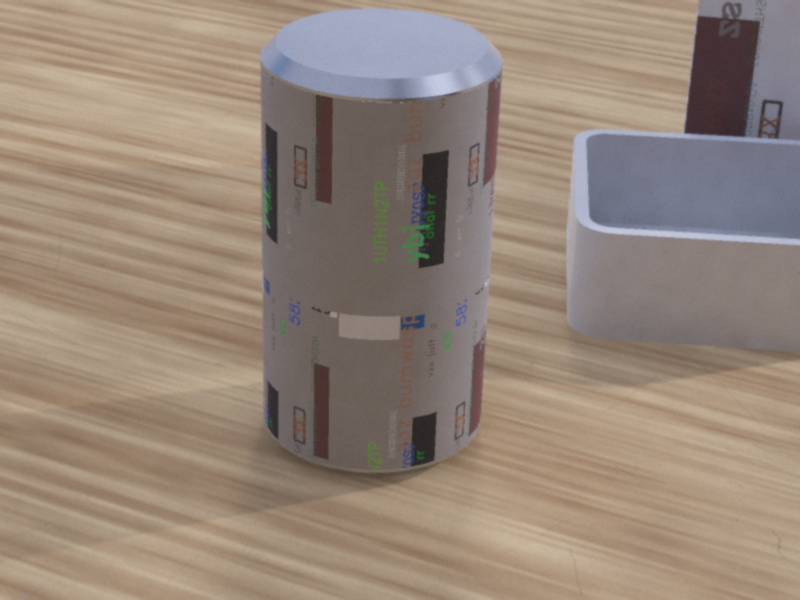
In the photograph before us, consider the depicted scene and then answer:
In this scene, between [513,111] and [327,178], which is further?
[513,111]

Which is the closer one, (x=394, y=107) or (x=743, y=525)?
(x=394, y=107)

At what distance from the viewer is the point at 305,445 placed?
19.31 inches

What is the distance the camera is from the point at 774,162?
63.1 centimetres

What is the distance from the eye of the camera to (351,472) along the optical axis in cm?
49.0

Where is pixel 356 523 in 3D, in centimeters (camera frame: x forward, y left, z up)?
(47.2, 1.2, -6.2)

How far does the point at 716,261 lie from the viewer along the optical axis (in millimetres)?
555

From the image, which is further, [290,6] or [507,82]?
[290,6]

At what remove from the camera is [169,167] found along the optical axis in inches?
27.15

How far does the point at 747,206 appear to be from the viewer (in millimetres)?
640

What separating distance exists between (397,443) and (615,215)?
7.70 inches

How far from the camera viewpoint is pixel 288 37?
0.463m

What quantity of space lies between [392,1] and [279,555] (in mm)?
492

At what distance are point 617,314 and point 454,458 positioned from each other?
95mm

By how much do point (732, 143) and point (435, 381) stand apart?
0.669ft

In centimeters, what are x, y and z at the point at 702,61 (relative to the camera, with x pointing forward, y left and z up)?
(63.6, -11.3, 8.9)

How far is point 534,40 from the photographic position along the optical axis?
84.5 centimetres
